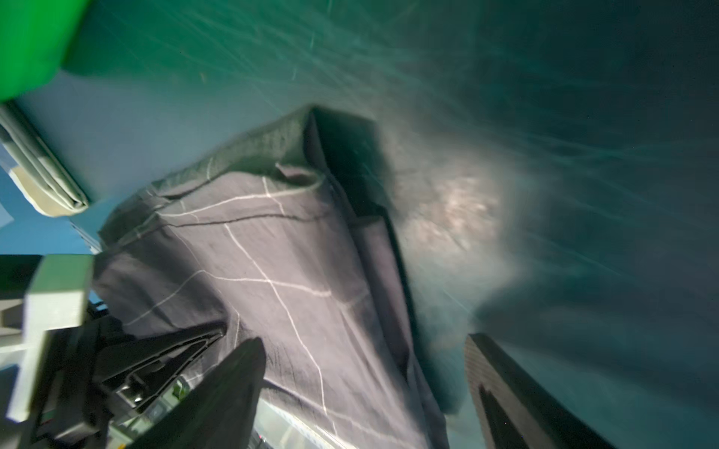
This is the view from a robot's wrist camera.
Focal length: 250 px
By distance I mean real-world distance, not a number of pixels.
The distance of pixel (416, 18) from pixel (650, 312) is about 9.5 centimeters.
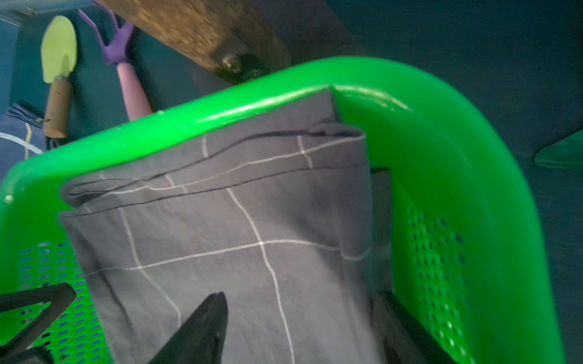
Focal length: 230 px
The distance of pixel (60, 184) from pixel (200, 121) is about 14.8 centimeters.
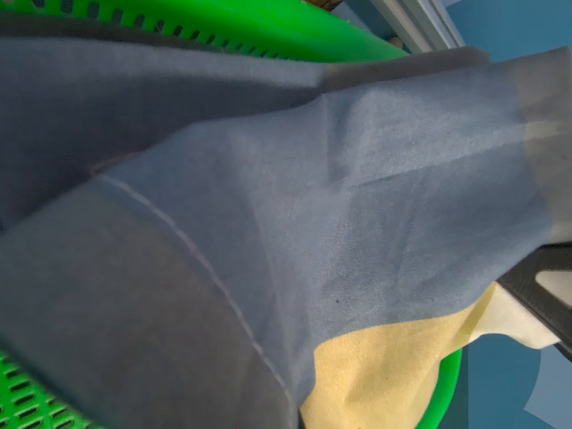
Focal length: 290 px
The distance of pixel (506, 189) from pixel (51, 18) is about 18.0 centimeters.
